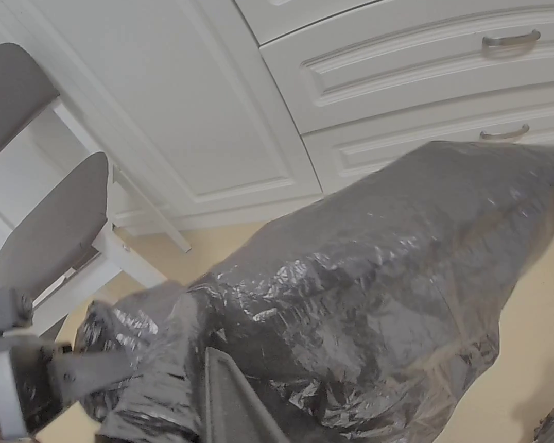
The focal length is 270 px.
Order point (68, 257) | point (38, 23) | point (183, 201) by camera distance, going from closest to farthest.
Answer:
point (68, 257), point (38, 23), point (183, 201)

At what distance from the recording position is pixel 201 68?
16.82 inches

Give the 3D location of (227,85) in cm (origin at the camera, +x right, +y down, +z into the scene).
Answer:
(-8.1, -25.0, 45.4)

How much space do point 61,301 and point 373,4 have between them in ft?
2.060

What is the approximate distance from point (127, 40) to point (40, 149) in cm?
55.8

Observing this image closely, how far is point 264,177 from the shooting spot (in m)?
0.639

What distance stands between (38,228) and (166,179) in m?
0.371

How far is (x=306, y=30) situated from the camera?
0.364 metres

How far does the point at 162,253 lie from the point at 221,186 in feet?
1.234

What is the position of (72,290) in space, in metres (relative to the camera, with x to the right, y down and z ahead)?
(-0.280, 0.102, 0.293)

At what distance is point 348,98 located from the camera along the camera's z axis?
1.476 feet

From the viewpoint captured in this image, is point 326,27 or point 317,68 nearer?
point 326,27

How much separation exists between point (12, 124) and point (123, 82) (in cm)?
27.7

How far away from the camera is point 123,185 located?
60.8 centimetres

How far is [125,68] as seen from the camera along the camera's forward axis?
0.420 metres

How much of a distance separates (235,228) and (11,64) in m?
0.737

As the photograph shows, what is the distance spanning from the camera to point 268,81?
44.3 cm

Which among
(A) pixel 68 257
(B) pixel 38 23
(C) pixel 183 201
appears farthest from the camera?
(C) pixel 183 201

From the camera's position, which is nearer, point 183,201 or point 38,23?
point 38,23

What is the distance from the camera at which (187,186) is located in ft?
2.283

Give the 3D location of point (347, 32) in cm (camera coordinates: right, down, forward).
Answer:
(12.3, -27.8, 36.1)

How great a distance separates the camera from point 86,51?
381 millimetres

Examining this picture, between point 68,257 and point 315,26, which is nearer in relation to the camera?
point 68,257
